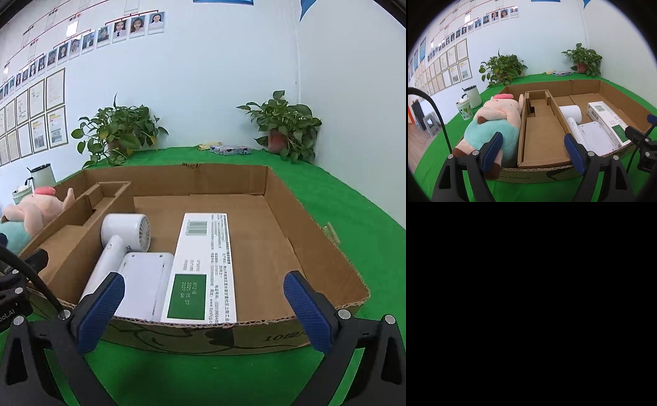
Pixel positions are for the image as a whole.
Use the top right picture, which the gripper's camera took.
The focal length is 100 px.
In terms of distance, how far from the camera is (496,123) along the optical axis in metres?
0.138

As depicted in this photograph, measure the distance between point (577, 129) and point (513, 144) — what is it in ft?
0.415

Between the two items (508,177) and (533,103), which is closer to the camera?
(508,177)

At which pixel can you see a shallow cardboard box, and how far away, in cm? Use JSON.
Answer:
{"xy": [548, 172], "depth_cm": 9.1}

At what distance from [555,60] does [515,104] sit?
3.613ft

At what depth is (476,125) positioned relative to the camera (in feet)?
0.428

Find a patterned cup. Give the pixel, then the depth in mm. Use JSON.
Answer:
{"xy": [465, 110], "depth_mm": 328}

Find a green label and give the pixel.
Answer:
(619, 133)

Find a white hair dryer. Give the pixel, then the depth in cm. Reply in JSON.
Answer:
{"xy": [573, 113], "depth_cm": 20.9}

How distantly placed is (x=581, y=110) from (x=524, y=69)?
99.7 cm

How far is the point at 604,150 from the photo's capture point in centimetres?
12.7

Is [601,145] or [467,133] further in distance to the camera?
[601,145]

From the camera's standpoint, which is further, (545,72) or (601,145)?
(545,72)

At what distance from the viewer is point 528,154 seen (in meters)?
0.115

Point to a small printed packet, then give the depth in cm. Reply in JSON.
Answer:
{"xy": [561, 73], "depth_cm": 88.1}

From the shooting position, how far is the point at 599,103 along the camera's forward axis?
246 mm

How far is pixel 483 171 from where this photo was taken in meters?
0.054

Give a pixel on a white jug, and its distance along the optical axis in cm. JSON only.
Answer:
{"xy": [473, 96], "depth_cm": 42.4}

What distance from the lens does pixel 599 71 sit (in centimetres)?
83.5

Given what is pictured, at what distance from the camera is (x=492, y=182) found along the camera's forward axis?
12.5cm

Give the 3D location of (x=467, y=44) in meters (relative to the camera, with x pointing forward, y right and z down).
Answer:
(0.900, -0.963, -0.930)

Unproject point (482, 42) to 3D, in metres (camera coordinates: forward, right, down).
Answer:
(0.927, -0.687, -0.873)

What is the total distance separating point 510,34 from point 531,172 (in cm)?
130.9
